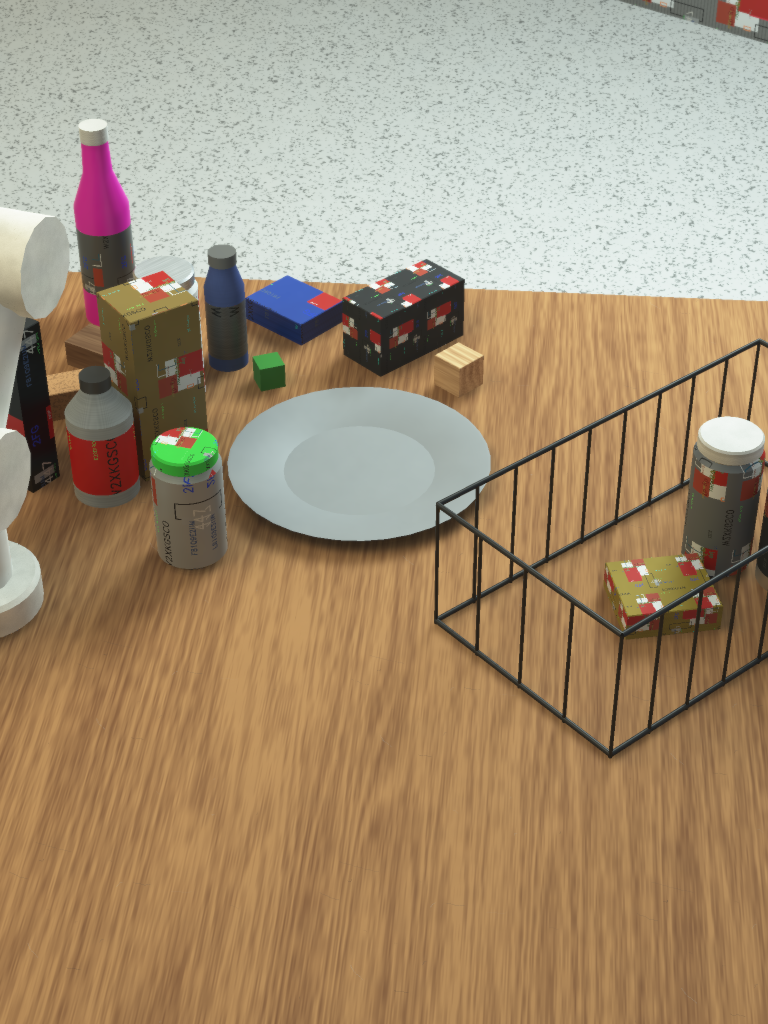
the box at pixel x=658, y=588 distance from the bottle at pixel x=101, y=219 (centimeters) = 75
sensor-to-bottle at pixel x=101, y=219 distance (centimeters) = 200
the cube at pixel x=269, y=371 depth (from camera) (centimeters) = 197
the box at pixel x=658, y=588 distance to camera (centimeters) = 167
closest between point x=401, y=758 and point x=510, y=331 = point x=401, y=758
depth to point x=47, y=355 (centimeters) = 204
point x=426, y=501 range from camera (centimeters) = 181
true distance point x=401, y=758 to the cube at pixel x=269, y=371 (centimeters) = 57
